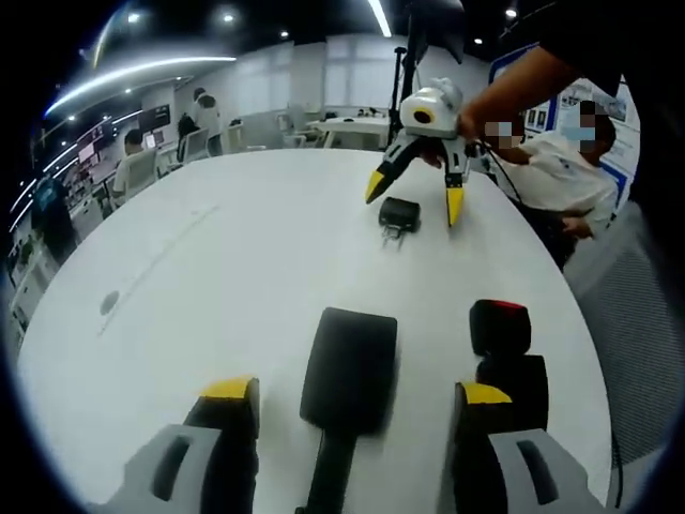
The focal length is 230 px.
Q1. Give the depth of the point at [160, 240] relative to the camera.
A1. 26.7 centimeters.

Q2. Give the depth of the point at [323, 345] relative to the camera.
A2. 13.0 centimeters.

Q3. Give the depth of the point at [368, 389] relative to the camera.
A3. 11.4 centimeters.

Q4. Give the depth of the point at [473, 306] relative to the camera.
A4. 17.0 centimeters.

